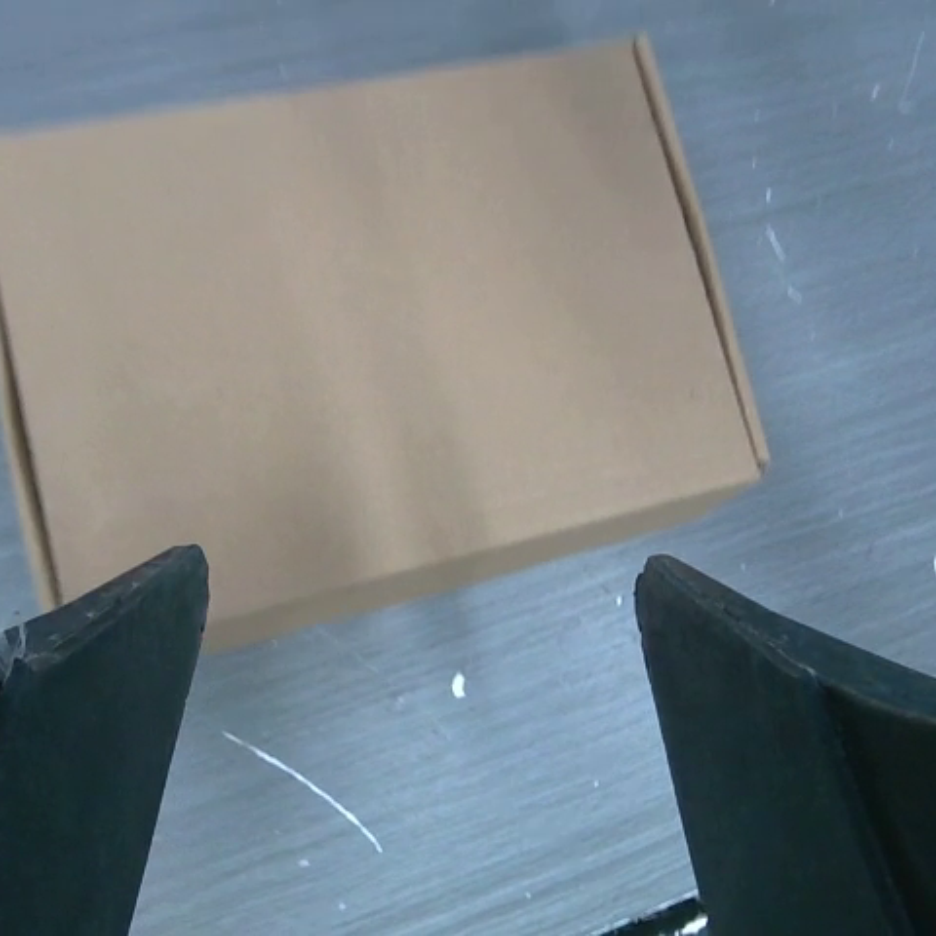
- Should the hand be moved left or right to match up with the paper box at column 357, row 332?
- Left!
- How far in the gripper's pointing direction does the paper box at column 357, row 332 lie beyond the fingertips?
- 12.7 centimeters in the pointing direction.
